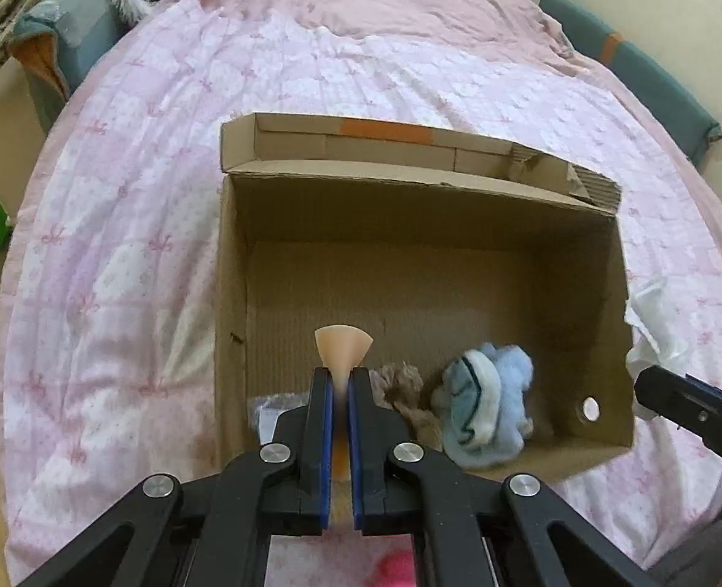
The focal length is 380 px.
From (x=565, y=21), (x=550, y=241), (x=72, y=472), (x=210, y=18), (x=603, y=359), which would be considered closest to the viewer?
(x=72, y=472)

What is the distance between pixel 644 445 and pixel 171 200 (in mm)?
551

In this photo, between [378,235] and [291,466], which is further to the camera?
[378,235]

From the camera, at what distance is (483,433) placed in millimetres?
223

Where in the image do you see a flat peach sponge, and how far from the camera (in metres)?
(343, 345), 0.120 metres

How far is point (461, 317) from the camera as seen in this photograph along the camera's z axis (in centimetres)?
30.9

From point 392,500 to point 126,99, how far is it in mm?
460

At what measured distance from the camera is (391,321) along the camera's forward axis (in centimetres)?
29.7

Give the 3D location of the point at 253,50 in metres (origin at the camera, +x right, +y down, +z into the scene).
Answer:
(-0.173, -0.400, 0.514)

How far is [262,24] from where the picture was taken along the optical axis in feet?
1.886

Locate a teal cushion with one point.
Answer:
(637,75)

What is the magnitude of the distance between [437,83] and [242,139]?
1.632 feet

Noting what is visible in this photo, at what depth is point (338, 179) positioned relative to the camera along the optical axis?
7.83 inches

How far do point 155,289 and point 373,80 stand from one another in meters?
0.504

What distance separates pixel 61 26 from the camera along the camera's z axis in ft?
0.783

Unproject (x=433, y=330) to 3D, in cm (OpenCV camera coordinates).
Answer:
(5.9, 3.0, 30.2)

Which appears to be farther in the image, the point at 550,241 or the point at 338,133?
the point at 338,133

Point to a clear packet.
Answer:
(269, 410)

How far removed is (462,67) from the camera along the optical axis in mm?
694

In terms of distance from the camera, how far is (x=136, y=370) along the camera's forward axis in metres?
0.259

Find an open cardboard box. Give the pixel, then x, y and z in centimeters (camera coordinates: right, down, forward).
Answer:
(422,241), at (5.1, -4.2, 30.7)
